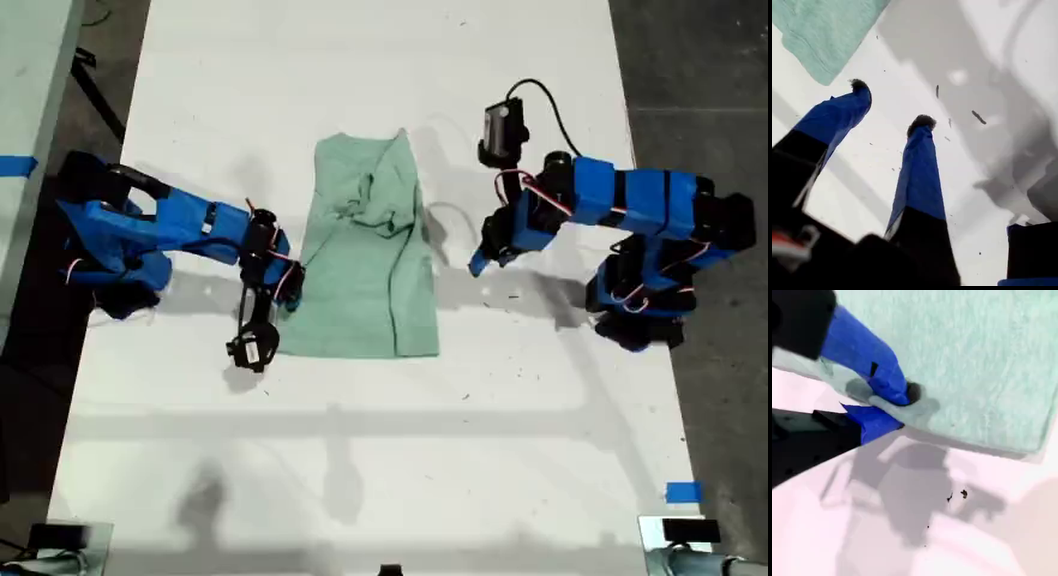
Query: What's the distance from my viewpoint to the t-shirt located at 820,30?
(1) 14.1 inches
(2) 9.1 inches
Result: 2
Query: What's the distance from my viewpoint to the spot at pixel 914,75?
(1) 33.1 inches
(2) 17.1 inches
(3) 4.6 inches
(4) 8.8 inches
Result: 4
Query: What's the distance from my viewpoint to the spot at pixel 876,58?
(1) 16.9 inches
(2) 9.0 inches
Result: 2
